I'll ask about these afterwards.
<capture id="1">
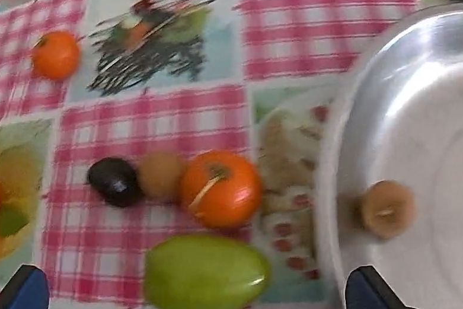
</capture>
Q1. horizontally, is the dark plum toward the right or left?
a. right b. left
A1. b.

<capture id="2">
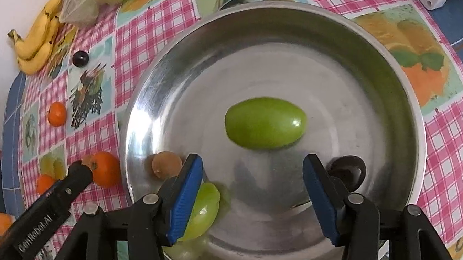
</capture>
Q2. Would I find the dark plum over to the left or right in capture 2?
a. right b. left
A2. a.

